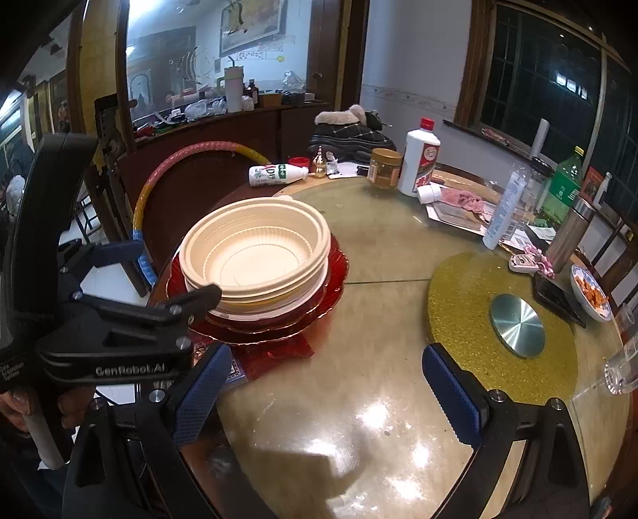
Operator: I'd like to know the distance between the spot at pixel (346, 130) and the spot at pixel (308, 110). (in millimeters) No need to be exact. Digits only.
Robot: 906
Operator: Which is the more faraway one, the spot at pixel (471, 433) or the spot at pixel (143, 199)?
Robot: spot at pixel (143, 199)
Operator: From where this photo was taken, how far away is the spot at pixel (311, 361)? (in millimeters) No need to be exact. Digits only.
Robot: 267
